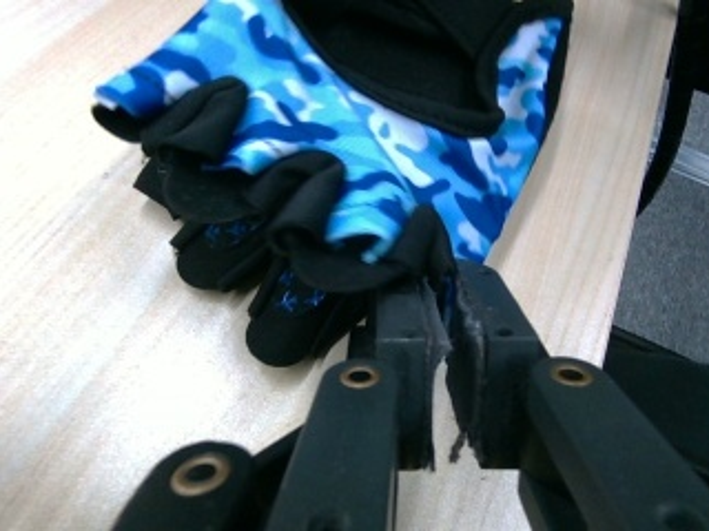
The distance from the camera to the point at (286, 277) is 120 millimeters.
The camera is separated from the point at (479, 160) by 117 millimeters.
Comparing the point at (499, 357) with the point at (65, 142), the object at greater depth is the point at (65, 142).
